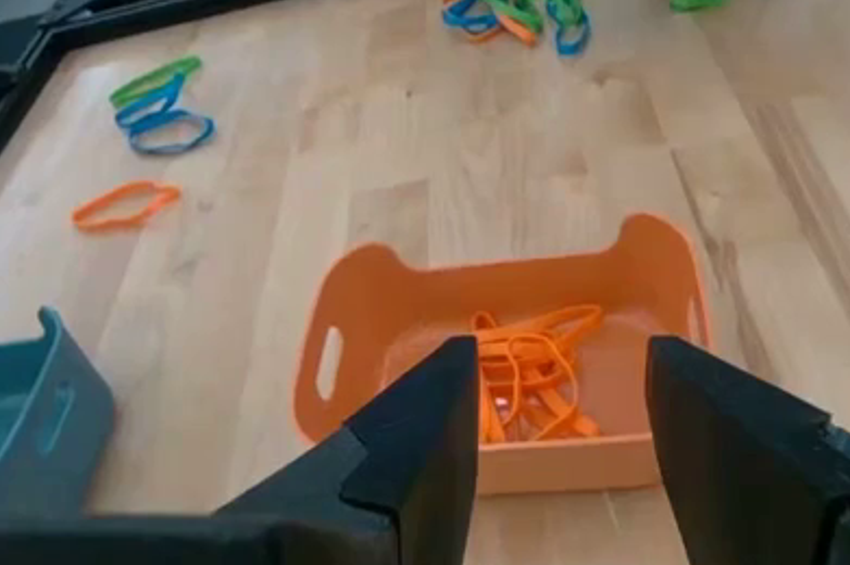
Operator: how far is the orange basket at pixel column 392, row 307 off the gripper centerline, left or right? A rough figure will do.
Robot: Left 0.06 m.
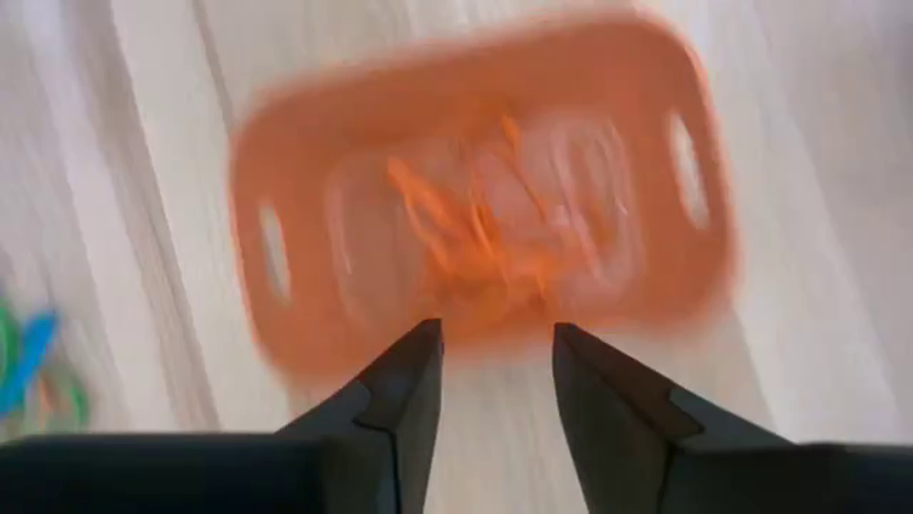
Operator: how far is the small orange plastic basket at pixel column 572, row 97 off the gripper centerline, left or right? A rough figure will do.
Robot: Right 0.03 m.
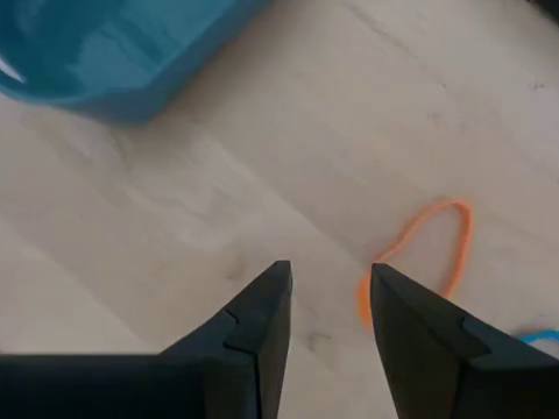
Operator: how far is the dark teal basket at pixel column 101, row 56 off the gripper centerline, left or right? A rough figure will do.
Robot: Left 0.11 m.
